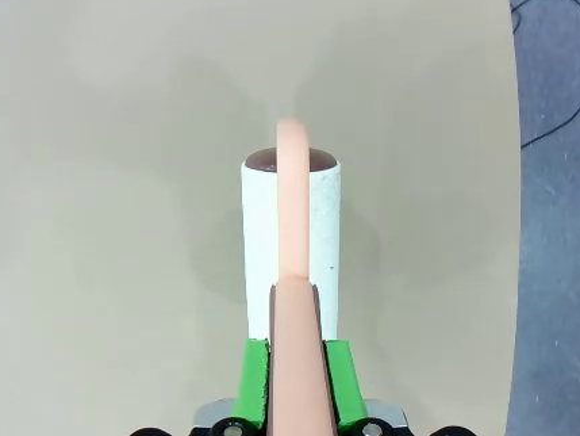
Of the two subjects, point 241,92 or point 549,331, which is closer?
point 241,92

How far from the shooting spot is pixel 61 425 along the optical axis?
0.341 m

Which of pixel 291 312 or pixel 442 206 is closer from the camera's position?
pixel 291 312

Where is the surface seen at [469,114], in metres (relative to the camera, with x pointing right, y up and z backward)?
(0.108, 0.064, -0.280)

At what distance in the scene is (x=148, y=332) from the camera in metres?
0.319

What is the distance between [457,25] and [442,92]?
44mm

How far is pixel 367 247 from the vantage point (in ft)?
0.983

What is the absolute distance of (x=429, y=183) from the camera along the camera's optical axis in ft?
0.951

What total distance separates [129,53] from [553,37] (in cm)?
105.6

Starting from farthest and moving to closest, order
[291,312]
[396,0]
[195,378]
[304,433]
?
[195,378]
[396,0]
[291,312]
[304,433]

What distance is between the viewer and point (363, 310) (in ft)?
1.010

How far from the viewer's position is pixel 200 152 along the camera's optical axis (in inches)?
11.53

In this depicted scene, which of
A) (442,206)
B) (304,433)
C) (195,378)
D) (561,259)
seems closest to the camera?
(304,433)

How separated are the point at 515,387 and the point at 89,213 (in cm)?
121.8

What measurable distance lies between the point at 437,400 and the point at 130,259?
0.232 metres

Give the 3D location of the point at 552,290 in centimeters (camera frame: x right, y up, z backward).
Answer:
(66.0, -17.8, -110.7)

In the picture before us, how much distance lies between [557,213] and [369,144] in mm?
985

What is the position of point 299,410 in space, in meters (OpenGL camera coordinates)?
(0.002, -0.044, -0.107)

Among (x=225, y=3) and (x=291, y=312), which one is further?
(x=225, y=3)

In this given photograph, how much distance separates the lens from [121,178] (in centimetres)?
29.9

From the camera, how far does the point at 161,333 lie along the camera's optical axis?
318 mm

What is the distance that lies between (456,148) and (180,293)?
0.645ft

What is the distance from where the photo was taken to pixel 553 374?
115.2 cm
